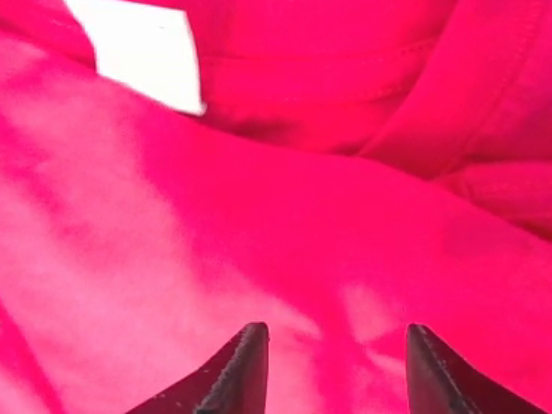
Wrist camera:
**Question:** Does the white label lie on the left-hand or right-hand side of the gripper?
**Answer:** left

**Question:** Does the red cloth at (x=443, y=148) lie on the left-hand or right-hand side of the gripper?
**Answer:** right

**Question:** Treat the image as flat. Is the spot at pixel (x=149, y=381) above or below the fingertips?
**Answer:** below

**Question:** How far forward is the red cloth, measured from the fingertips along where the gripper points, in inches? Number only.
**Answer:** 1.5

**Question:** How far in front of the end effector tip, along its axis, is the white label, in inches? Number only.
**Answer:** 2.3

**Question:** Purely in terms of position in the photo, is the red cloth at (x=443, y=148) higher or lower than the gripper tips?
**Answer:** higher

